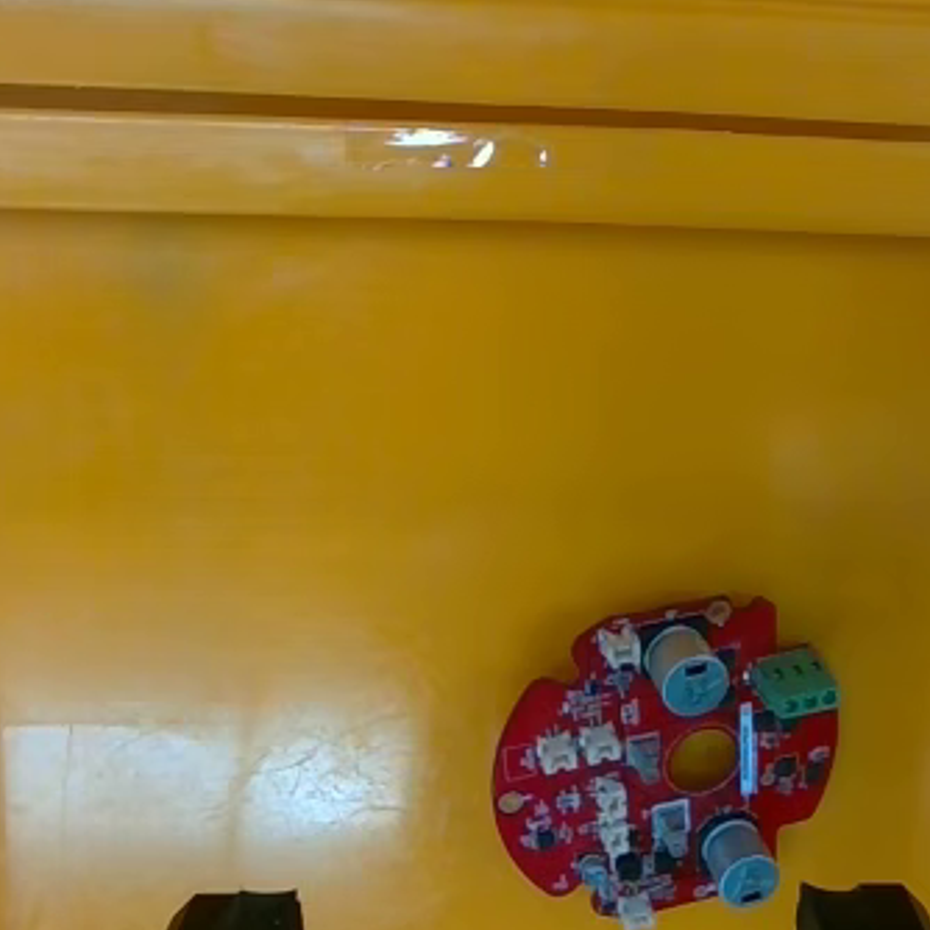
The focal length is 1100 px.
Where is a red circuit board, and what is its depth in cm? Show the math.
Position in the image: (563, 778)
Endpoints: (527, 878), (781, 652)
Apparent size = sqrt((781 - 527)**2 + (878 - 652)**2) = 340 px
Physical size ~ 8.6 cm
Distance = focal length * physical size / apparent size = 1100 * 8.6 / 340 = 27.8 cm
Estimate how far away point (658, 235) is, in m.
0.24
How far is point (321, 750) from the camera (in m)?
0.27
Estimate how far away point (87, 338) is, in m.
0.23
